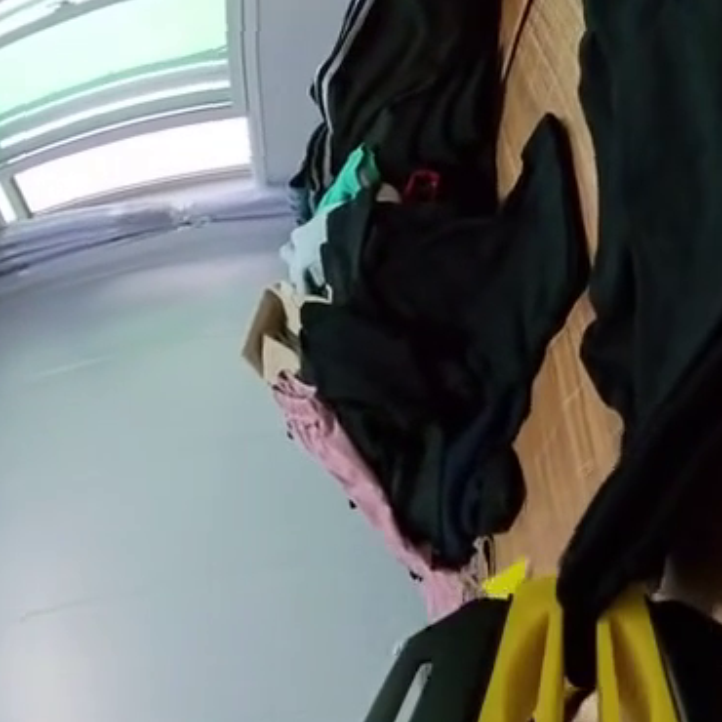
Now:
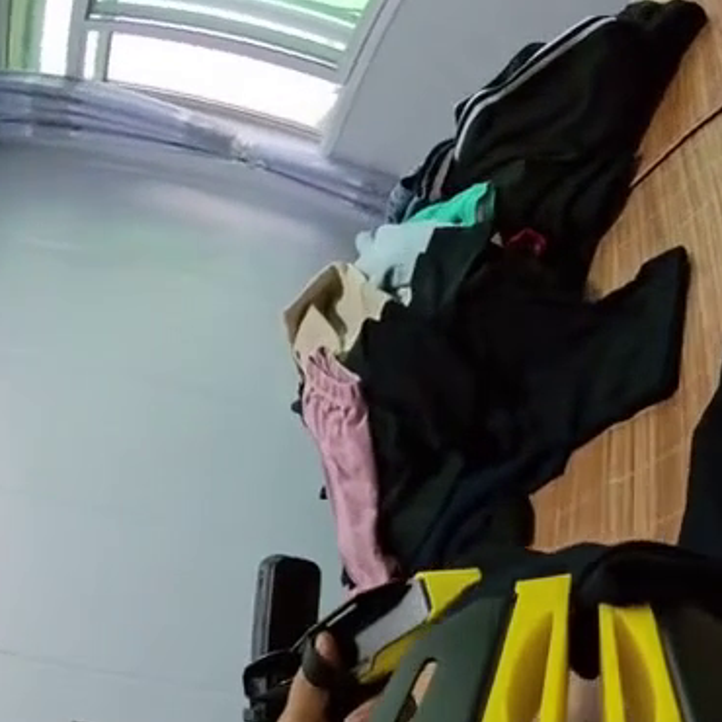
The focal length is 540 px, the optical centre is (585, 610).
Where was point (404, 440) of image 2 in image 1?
[376, 431]
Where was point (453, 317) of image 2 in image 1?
[366, 293]
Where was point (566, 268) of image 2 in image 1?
[466, 192]
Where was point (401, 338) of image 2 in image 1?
[328, 335]
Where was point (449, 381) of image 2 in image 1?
[388, 358]
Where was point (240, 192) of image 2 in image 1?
[200, 250]
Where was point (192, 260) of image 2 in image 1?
[181, 330]
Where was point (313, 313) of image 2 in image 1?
[268, 342]
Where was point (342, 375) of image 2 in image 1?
[302, 392]
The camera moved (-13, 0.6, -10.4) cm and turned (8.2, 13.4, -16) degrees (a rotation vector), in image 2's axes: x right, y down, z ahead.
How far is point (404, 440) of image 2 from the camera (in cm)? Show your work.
Match in image 1: (376, 431)
Lens distortion: too large to triangulate
Depth by eye ≈ 84.3 cm
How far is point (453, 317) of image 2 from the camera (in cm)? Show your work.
Match in image 1: (366, 293)
Lens distortion: too large to triangulate
Depth by eye ≈ 72.1 cm
